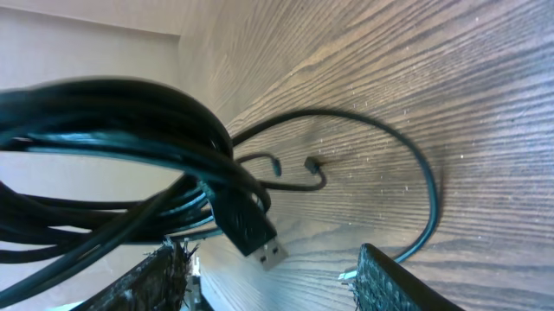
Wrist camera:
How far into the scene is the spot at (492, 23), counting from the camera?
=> 13.9 centimeters
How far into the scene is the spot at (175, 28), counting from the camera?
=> 83.3 centimeters
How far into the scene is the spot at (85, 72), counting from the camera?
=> 80.6 centimeters
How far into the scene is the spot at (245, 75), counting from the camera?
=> 42.8 centimeters
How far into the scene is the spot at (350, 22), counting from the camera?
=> 22.6 centimeters
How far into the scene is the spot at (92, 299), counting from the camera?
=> 6.0 centimeters
